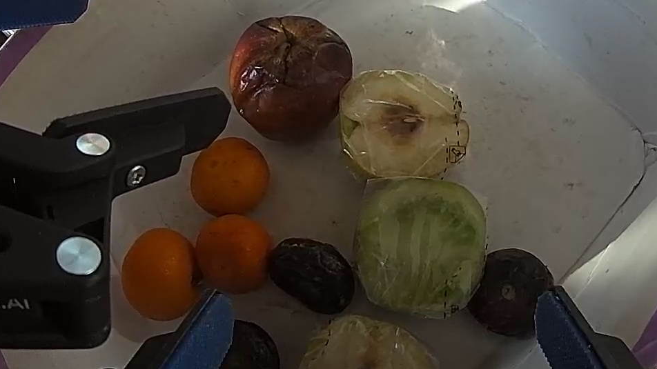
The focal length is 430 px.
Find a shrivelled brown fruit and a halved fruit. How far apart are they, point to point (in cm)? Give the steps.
Shrivelled brown fruit: at (288, 65), depth ≈ 18.9 cm
Halved fruit: at (404, 124), depth ≈ 20.1 cm
Gap in the image plane ≈ 6.0 cm
Depth gap = 20.1 - 18.9 = 1.2 cm
Straight-line distance = √(gap in the image plane² + depth gap²) = √(6.0² + 1.2²) = 6.1 cm
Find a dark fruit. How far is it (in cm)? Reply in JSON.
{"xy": [504, 304], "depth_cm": 17.7}
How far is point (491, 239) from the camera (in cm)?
21.3
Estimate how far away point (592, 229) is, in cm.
21.2
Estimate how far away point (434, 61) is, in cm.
25.2
